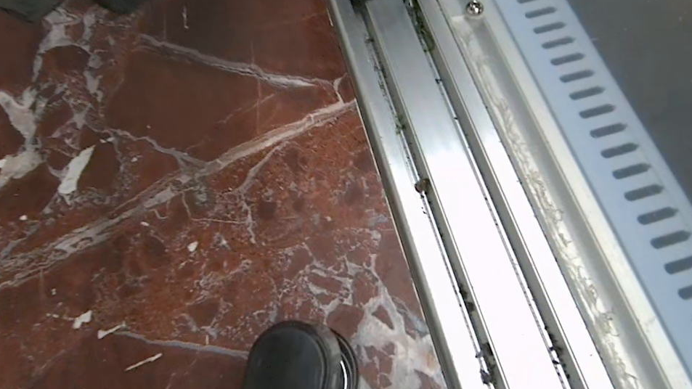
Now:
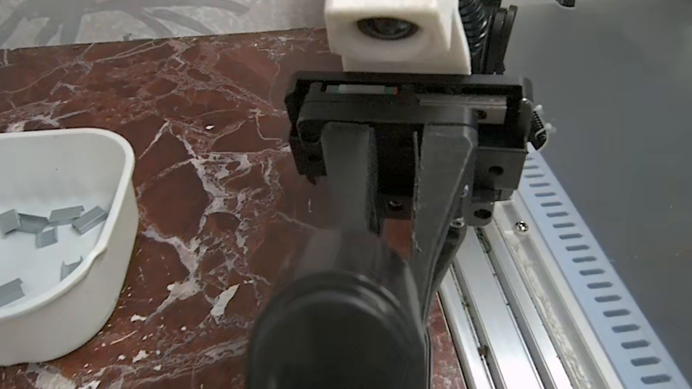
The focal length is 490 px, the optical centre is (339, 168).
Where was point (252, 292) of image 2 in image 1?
[113, 153]
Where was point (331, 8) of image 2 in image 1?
out of view
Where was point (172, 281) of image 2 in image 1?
[2, 155]
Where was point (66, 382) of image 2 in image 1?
out of view
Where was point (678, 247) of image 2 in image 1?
[682, 8]
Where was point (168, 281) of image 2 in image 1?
out of view
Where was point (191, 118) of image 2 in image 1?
out of view
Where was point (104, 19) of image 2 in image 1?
out of view
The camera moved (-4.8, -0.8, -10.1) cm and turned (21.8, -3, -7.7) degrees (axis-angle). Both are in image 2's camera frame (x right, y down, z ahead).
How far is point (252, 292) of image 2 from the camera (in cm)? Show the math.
Same point in image 1: (113, 153)
Lens distortion: small, but non-square pixels can throw off triangulation
Depth ≈ 35.2 cm
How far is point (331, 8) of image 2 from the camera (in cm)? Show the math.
Same point in image 1: out of view, so can't triangulate
Depth ≈ 12.9 cm
